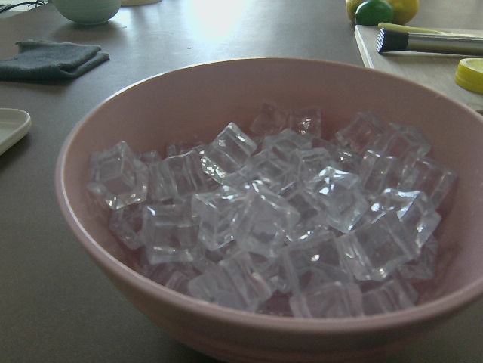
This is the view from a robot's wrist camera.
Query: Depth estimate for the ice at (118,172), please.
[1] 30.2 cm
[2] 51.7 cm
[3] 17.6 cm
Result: [3]
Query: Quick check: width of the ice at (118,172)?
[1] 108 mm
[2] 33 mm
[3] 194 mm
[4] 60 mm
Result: [2]
